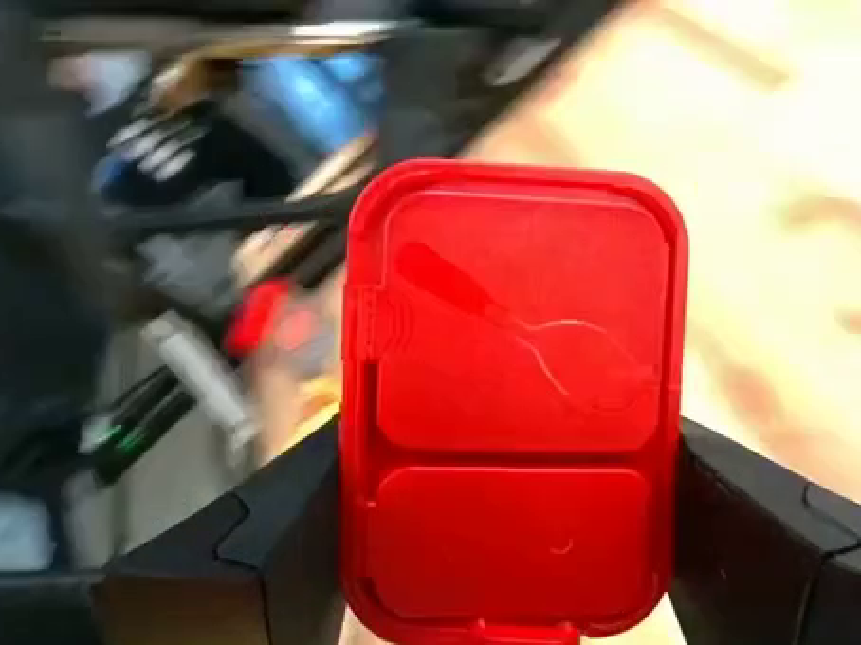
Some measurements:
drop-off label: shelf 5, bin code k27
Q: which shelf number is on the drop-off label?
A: the label says shelf 5.
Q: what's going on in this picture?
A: a red plastic container with a spoon shape on its top is between two dark gripper fingers, with a blurry pale surface and a jumble of items behind it.
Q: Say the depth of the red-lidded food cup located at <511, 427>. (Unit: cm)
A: Approx. 8.5 centimetres
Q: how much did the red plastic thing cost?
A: can't tell from the photo
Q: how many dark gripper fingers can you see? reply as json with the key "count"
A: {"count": 2}
